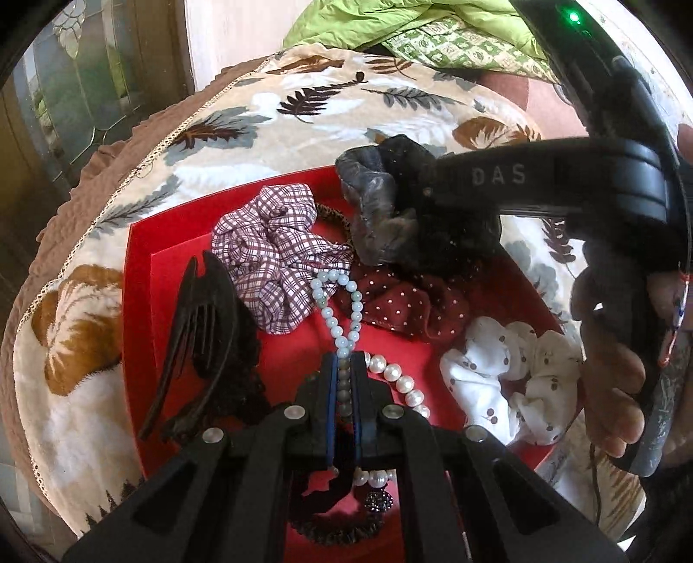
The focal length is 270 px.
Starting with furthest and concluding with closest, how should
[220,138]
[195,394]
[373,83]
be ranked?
[373,83], [220,138], [195,394]

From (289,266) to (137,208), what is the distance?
0.189m

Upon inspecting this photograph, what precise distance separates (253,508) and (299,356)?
0.334 feet

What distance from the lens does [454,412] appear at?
12.6cm

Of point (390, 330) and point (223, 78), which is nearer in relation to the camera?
point (390, 330)

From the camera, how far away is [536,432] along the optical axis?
0.306ft

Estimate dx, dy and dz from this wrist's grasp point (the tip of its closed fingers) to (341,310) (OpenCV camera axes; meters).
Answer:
(-0.001, -0.023, 0.023)

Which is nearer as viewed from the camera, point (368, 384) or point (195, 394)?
point (368, 384)

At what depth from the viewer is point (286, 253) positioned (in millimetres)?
138

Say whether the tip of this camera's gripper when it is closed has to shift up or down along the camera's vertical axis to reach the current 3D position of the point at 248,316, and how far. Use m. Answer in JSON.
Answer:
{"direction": "up", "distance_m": 0.022}

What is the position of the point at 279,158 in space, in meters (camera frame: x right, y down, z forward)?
(-0.065, -0.133, 0.239)

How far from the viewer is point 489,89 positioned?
359 mm

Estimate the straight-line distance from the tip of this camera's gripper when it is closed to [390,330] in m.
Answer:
0.036

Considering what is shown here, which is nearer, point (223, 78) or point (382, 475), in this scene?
point (382, 475)

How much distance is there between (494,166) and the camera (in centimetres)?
6.7

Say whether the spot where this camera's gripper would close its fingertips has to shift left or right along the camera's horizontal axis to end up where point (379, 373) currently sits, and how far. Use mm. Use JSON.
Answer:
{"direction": "right", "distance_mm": 19}

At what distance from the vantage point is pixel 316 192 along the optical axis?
19.6 centimetres

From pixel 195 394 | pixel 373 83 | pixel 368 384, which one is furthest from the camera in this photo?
pixel 373 83

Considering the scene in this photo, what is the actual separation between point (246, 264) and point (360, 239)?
0.062 m

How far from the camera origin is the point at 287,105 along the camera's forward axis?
304 millimetres

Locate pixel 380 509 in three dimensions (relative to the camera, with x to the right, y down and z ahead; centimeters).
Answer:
(1.7, 10.0, 9.1)

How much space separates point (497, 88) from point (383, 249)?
1.853 feet

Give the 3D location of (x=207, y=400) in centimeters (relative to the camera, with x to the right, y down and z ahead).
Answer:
(-5.5, 4.4, 9.1)

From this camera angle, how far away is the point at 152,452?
8.0 cm

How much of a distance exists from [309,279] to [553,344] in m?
0.141

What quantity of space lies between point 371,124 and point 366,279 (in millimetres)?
263

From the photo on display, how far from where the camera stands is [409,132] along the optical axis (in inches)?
11.82
